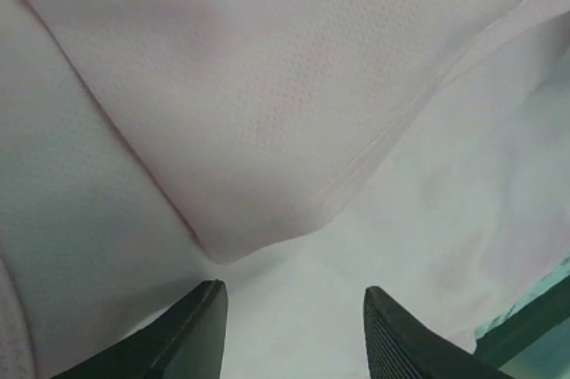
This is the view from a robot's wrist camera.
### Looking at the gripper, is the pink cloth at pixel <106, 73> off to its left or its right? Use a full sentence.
With respect to the fingers, the pink cloth at pixel <106, 73> is located on the left.

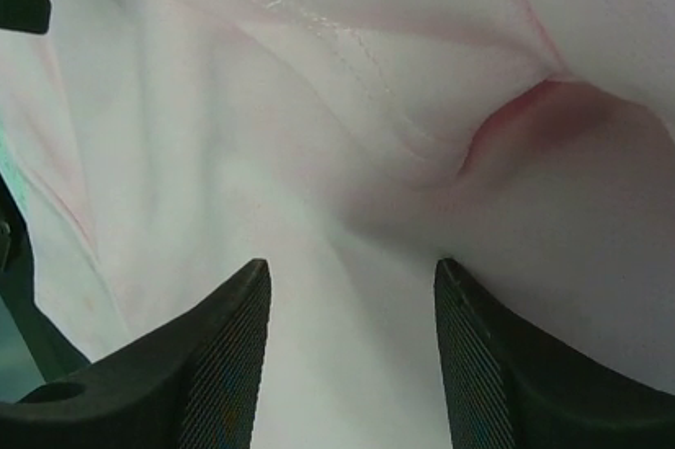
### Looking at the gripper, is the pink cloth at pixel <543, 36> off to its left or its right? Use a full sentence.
With respect to the fingers, the pink cloth at pixel <543, 36> is located on the right.

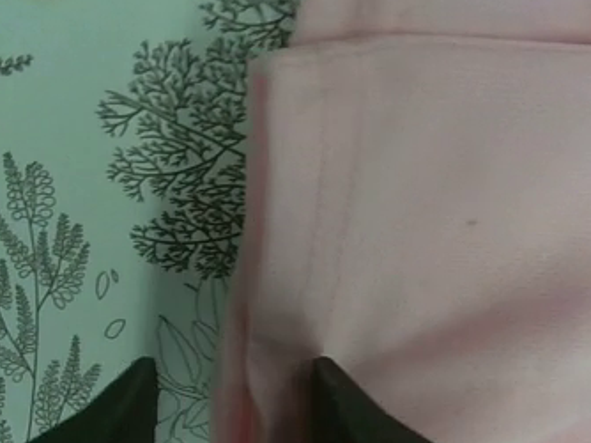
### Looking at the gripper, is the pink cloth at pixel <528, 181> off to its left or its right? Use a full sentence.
With respect to the fingers, the pink cloth at pixel <528, 181> is located on the right.

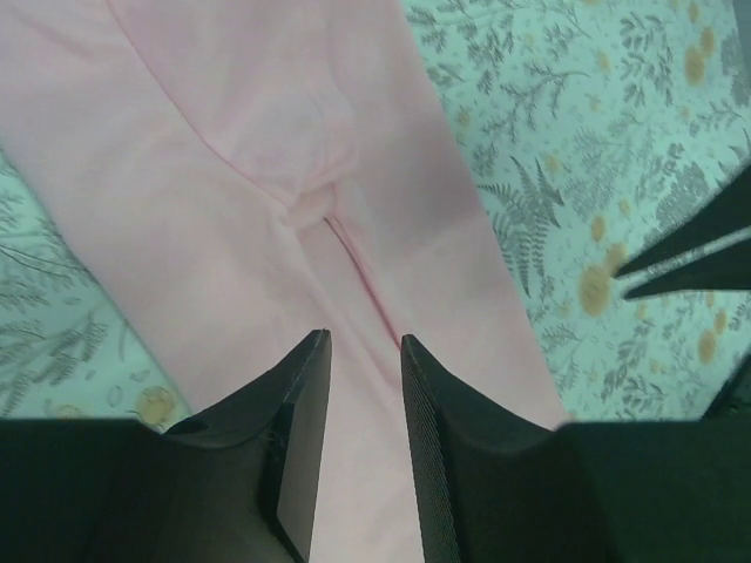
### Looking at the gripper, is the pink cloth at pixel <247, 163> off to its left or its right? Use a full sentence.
With respect to the fingers, the pink cloth at pixel <247, 163> is located on the left.

